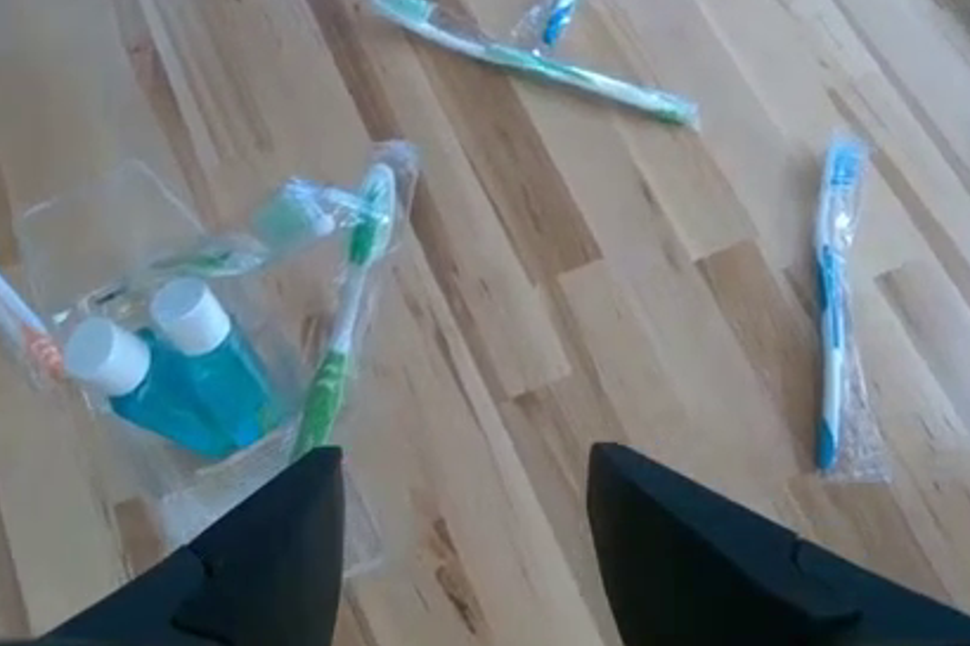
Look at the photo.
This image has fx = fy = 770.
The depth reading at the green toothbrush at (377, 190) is 8.5 in.
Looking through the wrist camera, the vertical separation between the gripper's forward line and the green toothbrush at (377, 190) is 0.8 in up.
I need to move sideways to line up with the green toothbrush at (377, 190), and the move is 0.7 in to the left.
